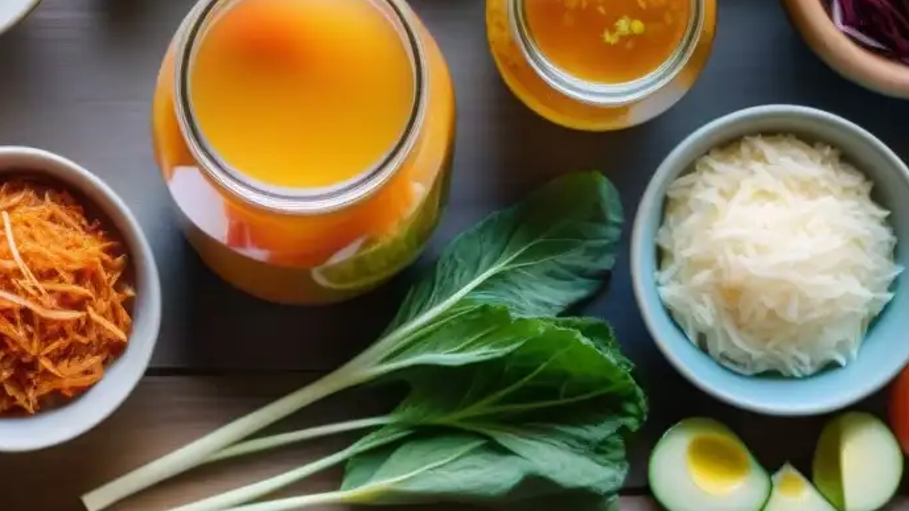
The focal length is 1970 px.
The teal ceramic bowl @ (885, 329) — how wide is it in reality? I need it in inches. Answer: 4.9
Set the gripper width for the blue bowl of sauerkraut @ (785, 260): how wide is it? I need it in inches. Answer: 4.9
